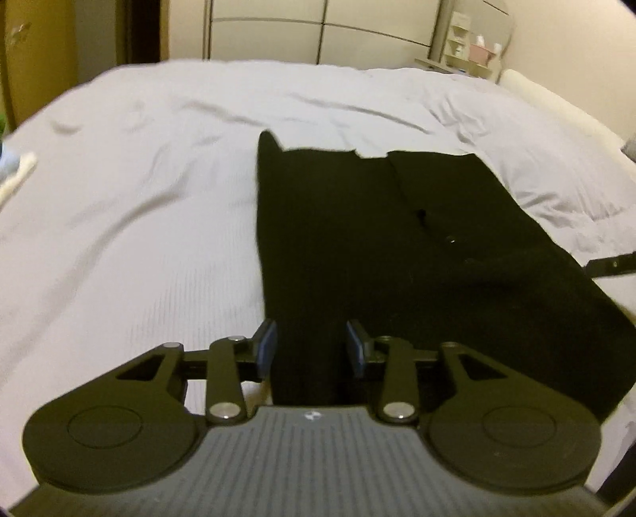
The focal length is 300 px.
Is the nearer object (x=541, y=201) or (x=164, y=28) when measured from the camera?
(x=541, y=201)

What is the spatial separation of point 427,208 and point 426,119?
1.490ft

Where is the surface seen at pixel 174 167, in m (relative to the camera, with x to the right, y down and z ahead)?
(-0.189, -0.120, 0.365)

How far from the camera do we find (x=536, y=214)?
455mm

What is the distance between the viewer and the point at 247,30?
5.189 ft

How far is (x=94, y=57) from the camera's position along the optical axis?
1.92 meters

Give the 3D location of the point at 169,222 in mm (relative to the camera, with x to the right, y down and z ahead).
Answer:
(-151, -34, 287)

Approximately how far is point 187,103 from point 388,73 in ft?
3.09

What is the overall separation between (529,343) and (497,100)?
0.92 metres

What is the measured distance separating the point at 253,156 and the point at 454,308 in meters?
0.34

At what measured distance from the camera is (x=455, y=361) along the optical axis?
0.267 ft

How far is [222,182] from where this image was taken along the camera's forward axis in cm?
36.3

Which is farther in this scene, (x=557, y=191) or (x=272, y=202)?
(x=557, y=191)

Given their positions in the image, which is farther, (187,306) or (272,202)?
(272,202)

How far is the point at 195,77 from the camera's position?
0.73m

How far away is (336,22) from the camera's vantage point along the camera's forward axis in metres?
1.61

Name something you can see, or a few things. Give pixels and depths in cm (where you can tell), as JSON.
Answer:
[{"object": "white bed", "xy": [139, 207], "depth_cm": 29.7}, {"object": "black garment", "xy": [378, 247]}]

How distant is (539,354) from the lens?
0.626ft
